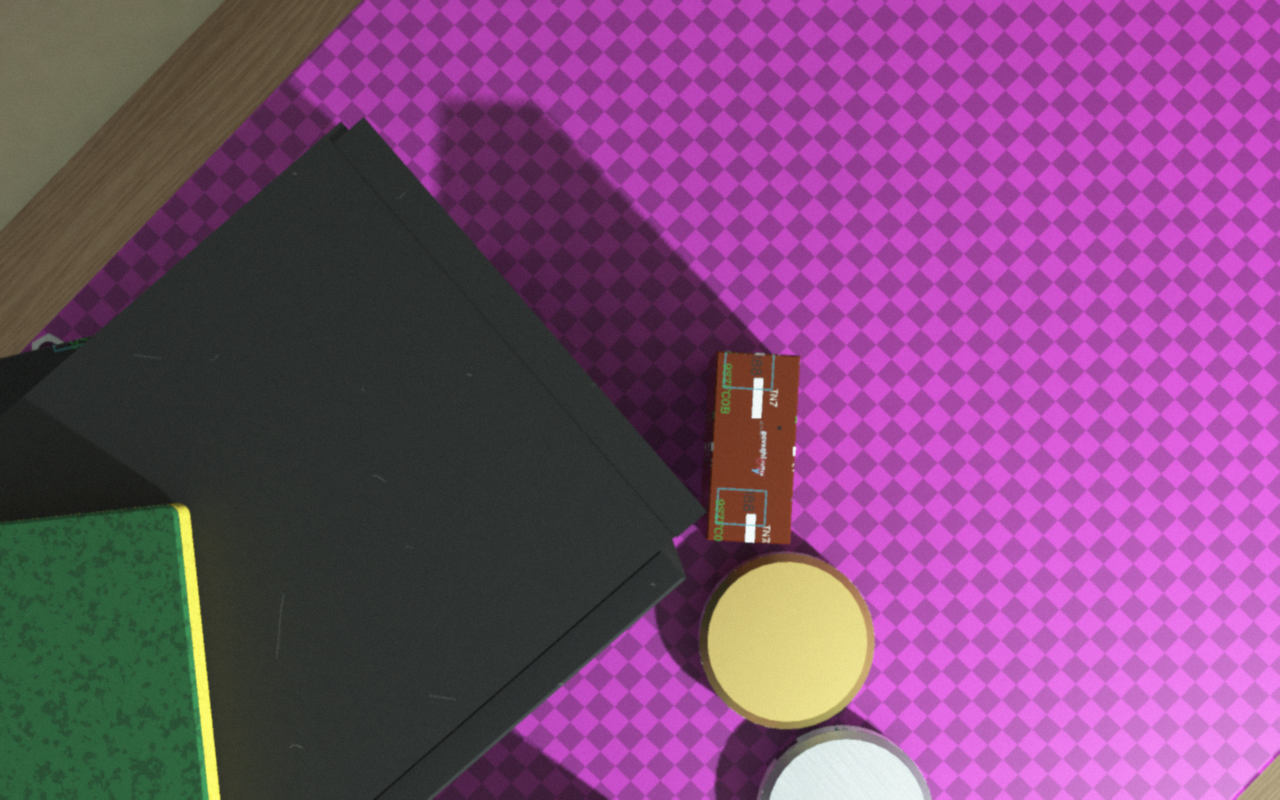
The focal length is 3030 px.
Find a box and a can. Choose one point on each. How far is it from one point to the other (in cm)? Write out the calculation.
Box: at (749, 447), depth ≈ 134.0 cm
Can: at (786, 640), depth ≈ 146.5 cm
Offset in the image plane ≈ 9.8 cm
Depth offset = 146.5 − 134.0 = 12.5 cm
Distance = √(offset in the image plane² + depth offset²) = √(9.8² + 12.5²) = 15.9 cm
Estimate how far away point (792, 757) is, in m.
1.465
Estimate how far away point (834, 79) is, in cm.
150.4
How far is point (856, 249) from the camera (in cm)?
150.3
